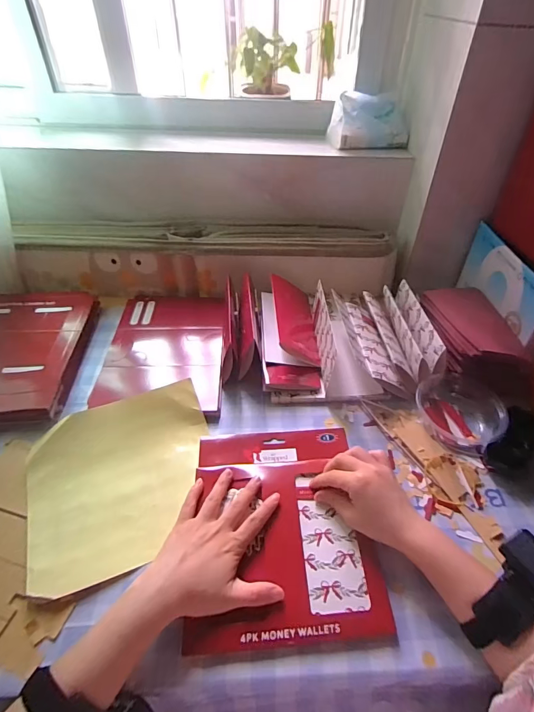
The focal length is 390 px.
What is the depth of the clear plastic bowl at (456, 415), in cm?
53.8
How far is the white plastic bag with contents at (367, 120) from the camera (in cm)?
71.1
